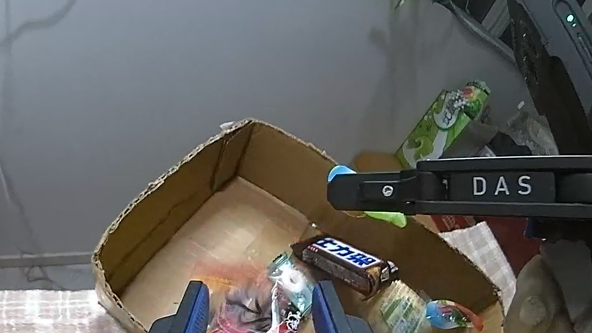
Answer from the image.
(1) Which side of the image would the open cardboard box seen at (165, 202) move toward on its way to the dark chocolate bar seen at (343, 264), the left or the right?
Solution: right
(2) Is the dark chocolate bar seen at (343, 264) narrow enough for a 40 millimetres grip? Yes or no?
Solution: yes
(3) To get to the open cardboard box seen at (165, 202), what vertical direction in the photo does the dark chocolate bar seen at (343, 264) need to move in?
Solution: up
